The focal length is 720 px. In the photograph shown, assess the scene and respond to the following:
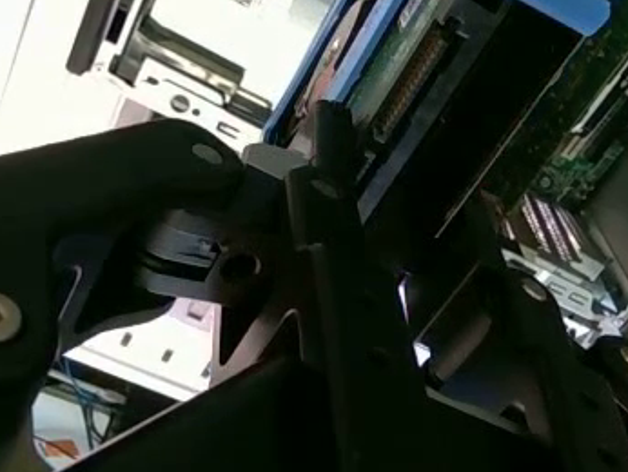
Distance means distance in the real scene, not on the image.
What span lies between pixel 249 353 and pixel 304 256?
0.057 feet

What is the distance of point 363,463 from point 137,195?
0.158 ft

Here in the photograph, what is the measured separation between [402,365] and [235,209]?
0.039 m

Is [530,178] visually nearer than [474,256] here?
No

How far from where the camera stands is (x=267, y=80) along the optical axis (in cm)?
36.2

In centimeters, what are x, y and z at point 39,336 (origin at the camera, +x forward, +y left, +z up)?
(7.2, 2.7, -1.0)

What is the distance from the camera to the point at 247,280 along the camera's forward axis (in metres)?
0.113

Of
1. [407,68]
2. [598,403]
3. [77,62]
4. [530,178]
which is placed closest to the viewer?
[598,403]

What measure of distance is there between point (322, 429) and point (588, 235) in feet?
1.552

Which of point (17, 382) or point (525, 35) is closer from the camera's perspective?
point (17, 382)

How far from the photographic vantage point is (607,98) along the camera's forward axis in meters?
0.431

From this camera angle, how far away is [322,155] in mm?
130

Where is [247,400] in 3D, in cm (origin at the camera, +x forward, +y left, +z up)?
(8.0, 0.7, -1.8)

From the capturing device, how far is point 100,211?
0.092m

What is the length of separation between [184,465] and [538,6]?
0.091 metres

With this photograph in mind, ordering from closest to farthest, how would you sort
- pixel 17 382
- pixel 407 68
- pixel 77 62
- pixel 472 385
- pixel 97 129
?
1. pixel 17 382
2. pixel 472 385
3. pixel 407 68
4. pixel 77 62
5. pixel 97 129

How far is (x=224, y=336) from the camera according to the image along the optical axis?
0.372 ft

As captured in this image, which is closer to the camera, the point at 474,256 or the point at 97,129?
the point at 474,256

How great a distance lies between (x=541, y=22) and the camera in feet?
0.402

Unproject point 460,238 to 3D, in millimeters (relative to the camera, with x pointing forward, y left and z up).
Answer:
(136, -28, -1)

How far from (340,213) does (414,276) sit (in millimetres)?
38

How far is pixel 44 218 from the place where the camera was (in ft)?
0.280

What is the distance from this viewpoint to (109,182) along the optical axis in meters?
0.096
